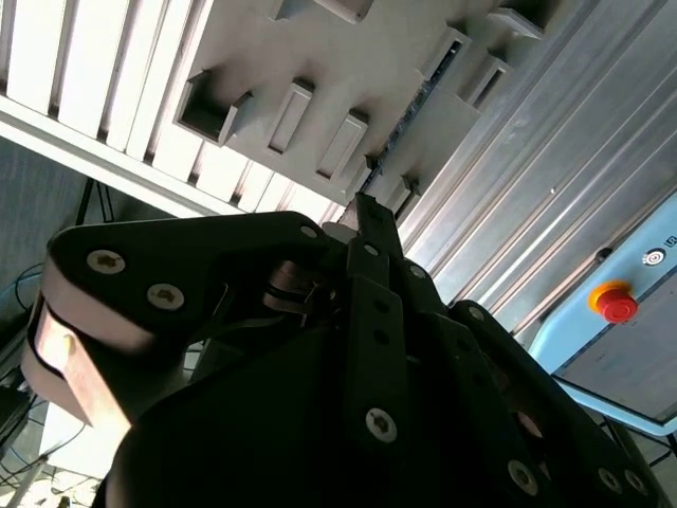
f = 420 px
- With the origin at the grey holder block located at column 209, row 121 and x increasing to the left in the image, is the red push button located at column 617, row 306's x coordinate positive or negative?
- Negative
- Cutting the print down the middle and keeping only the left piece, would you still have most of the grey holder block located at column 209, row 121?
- Yes
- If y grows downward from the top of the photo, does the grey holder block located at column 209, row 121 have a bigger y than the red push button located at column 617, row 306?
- No
